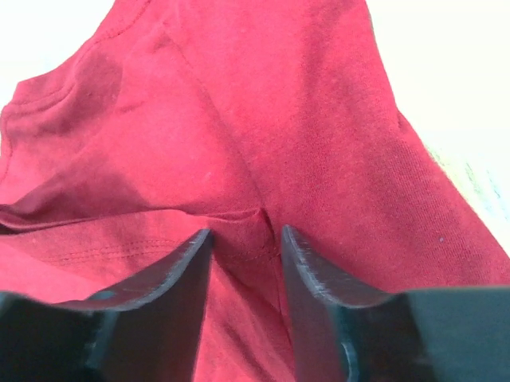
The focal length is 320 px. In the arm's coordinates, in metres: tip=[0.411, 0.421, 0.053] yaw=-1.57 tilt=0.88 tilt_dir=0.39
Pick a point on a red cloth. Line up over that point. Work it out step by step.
Red cloth: at (243, 118)
Going straight down, the gripper lands at: (245, 234)
Gap right in the image ~ -0.001 m
Gap up in the image ~ 0.053 m
Image right, in the arm's axes = (cos(yaw), sin(yaw)) = (cos(-1.57), sin(-1.57)) = (0.001, -1.000)
Image up, in the arm's axes = (-sin(yaw), cos(yaw)) = (1.000, 0.001)
Move = gap right * image right + gap up * image up = -0.001 * (0.001, -1.000) + 0.053 * (1.000, 0.001) = (0.053, 0.001) m
New position = tip + move = (0.411, 0.421) + (0.053, 0.001) = (0.464, 0.422) m
Distance to move = sqrt(0.053**2 + 0.001**2) = 0.053 m
Lined up before the move (within 0.02 m)? 0.053 >= 0.02, so no
